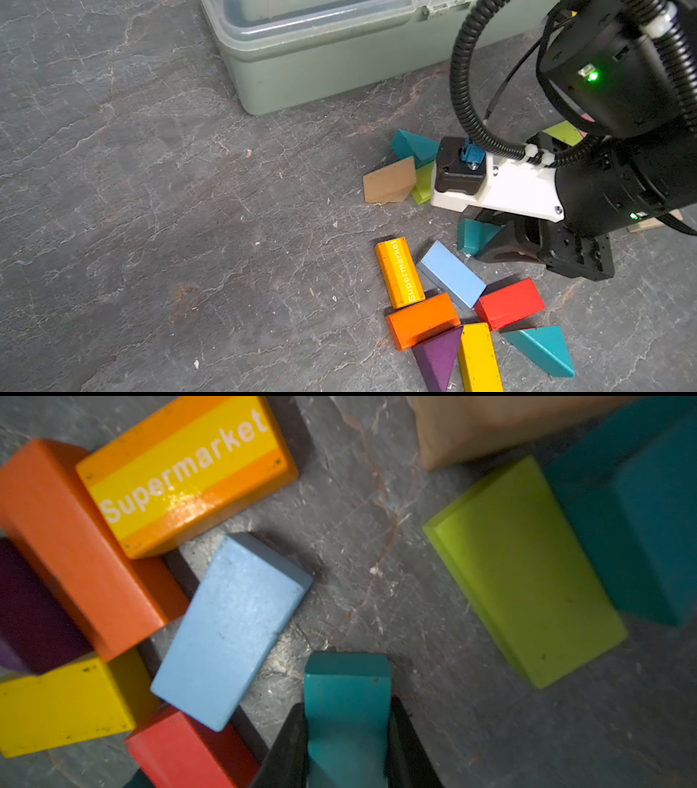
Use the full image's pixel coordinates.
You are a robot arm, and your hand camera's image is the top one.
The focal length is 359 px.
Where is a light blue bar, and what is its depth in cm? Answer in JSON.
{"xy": [449, 274], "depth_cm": 33.4}
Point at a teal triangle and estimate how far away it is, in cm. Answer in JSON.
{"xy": [538, 350], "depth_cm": 31.1}
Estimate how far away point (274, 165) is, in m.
0.366
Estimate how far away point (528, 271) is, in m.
0.363
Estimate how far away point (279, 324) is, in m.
0.314
